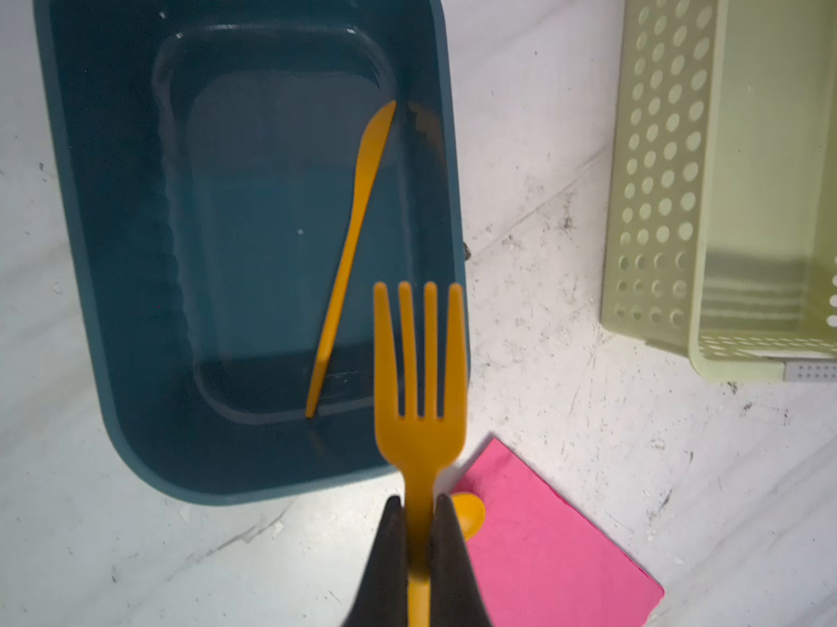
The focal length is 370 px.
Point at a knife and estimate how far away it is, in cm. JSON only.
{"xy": [355, 243], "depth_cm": 23.1}
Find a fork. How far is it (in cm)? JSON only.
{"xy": [420, 440], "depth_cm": 9.0}
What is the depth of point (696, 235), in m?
0.19
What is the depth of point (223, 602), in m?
0.24
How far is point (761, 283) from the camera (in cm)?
30.0
